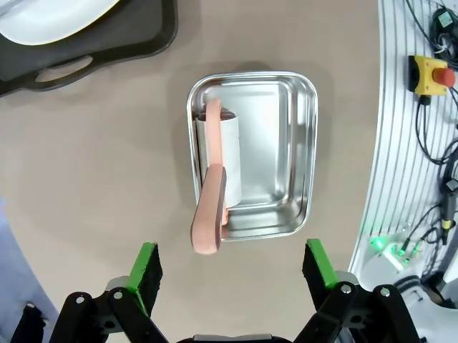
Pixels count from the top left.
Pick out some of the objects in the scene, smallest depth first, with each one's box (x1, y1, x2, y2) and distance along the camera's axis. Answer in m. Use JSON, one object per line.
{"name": "black plastic tray", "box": [0, 0, 178, 96], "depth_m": 0.244}
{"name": "silver metal tray", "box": [187, 71, 318, 241], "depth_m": 0.297}

